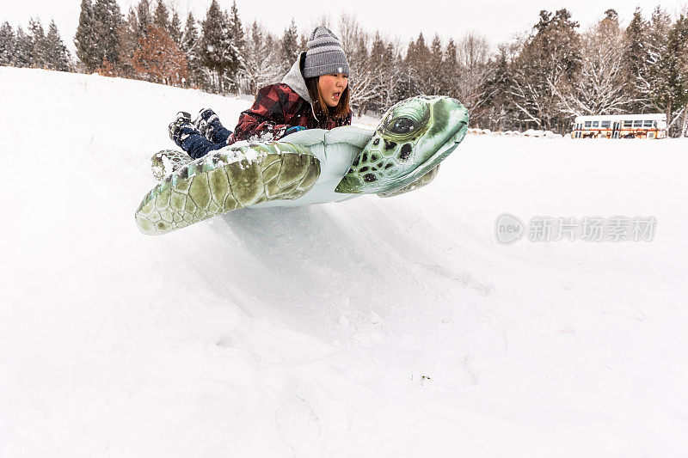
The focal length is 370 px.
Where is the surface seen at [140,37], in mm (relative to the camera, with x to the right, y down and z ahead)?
(-15691, -14795, 28766)

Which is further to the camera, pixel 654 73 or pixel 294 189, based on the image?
pixel 654 73

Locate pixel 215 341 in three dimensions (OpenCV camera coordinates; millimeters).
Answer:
(-569, 498, 1649)

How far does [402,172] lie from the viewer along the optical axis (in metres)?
2.13

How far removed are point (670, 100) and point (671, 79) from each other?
129 cm

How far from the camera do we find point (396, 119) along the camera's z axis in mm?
2004

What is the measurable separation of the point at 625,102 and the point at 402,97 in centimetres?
1688

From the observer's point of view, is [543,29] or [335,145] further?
[543,29]

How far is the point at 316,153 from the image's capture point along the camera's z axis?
6.40ft

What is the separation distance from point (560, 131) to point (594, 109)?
4015 millimetres

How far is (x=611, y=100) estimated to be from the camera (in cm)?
2422

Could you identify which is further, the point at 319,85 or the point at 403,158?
the point at 319,85

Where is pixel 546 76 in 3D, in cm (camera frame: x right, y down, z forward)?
(1420, -1073, 2614)

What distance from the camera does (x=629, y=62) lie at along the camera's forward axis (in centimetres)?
2462

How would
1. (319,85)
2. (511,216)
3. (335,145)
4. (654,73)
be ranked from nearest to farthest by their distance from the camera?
(335,145)
(319,85)
(511,216)
(654,73)

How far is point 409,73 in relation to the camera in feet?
111

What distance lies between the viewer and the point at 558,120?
90.4 ft

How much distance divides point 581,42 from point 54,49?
49.3m

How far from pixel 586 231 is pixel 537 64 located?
27780 millimetres

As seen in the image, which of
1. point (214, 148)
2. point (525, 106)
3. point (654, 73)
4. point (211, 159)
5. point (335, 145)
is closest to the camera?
point (211, 159)

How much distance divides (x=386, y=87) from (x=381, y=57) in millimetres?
2500

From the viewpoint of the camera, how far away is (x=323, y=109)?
2541 mm

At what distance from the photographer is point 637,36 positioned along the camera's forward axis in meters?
25.1
